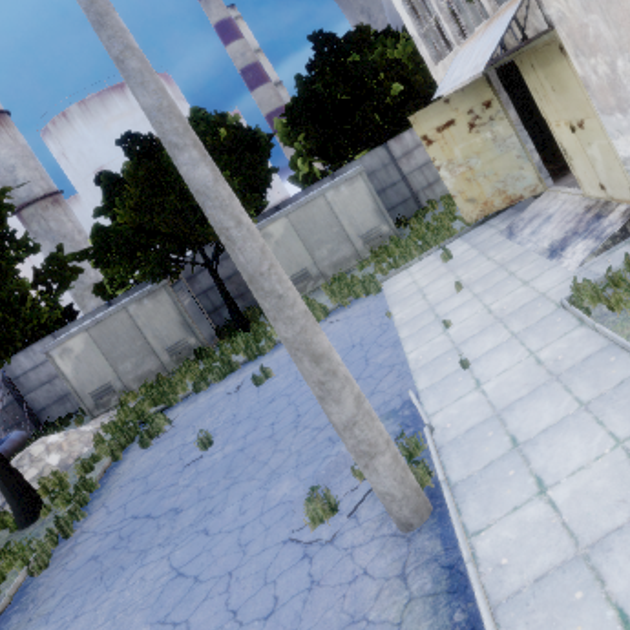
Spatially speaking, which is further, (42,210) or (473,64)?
(42,210)

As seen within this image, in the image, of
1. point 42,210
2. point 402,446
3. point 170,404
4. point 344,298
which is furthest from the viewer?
point 42,210

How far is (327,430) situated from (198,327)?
14.7m

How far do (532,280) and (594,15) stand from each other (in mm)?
5517

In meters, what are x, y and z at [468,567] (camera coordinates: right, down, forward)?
(1.59, 2.47, 6.22)

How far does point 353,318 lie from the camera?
17.4 metres

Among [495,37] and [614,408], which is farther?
[495,37]

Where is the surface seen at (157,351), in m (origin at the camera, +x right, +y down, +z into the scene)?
(-6.08, 1.20, 25.44)

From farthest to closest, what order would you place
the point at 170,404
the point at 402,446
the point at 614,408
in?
the point at 170,404 → the point at 402,446 → the point at 614,408

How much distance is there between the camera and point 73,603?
11.7m

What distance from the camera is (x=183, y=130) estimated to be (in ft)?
21.1

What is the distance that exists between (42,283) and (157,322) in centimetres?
1294

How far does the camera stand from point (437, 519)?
24.3 ft

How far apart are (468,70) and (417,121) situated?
5396mm

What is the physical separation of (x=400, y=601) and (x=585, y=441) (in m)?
2.69

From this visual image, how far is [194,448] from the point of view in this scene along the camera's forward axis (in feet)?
50.5

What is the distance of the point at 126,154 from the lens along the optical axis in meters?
27.7

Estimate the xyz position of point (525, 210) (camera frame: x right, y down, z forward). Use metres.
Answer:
(6.16, -3.05, 16.18)

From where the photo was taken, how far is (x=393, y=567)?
23.6 feet

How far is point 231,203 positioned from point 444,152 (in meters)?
12.2

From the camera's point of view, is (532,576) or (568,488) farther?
(568,488)

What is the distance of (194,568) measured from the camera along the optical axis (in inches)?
398

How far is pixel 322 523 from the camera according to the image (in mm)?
8851
